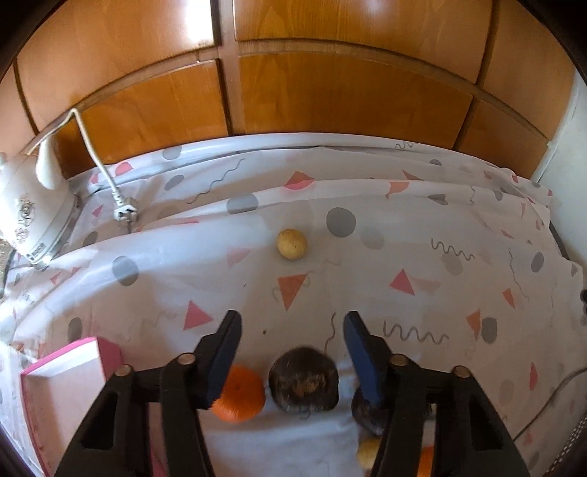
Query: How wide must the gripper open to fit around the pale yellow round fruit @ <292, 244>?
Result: 2.8 cm
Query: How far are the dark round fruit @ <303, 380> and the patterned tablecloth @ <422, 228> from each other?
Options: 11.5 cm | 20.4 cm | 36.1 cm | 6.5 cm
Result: 20.4 cm
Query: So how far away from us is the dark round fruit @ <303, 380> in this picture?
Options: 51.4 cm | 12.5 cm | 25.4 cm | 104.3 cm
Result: 12.5 cm
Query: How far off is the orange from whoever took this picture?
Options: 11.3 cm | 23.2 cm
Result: 11.3 cm
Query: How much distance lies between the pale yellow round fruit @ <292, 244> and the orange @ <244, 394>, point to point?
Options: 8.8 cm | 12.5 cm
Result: 12.5 cm
